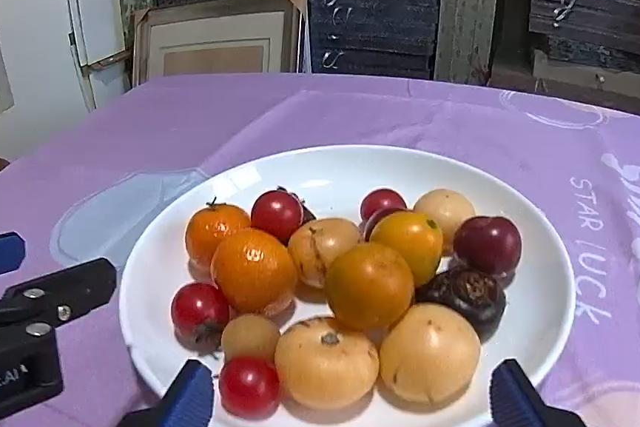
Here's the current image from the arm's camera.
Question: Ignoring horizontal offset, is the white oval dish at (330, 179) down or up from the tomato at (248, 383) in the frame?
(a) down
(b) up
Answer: (b) up

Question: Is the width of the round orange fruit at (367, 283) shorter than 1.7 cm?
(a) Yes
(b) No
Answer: (b) No

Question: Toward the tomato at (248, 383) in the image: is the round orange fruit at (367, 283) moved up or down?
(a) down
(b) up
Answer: (a) down

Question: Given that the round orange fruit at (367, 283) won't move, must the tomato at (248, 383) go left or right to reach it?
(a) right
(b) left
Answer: (a) right

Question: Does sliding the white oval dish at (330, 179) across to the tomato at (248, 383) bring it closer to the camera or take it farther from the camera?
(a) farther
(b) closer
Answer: (b) closer

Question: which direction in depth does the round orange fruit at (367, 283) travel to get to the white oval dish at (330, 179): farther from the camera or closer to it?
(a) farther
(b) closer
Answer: (a) farther

